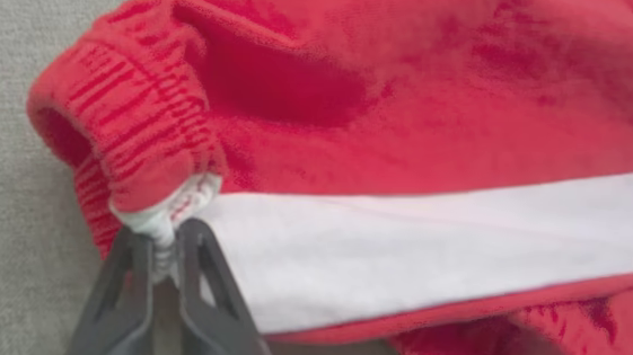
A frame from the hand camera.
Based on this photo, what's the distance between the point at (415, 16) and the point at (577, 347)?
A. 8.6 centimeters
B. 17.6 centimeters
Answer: A.
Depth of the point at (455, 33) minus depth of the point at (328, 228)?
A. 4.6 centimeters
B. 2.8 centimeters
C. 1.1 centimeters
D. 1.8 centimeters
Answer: B.
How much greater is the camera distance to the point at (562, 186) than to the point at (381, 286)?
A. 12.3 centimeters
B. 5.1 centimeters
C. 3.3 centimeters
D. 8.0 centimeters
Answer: B.
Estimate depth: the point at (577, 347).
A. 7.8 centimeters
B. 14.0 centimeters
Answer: B.
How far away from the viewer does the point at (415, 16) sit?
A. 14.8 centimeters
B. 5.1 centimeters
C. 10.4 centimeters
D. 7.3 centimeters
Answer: A.
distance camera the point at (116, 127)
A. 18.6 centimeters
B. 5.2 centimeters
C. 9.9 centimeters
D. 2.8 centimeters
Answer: C.
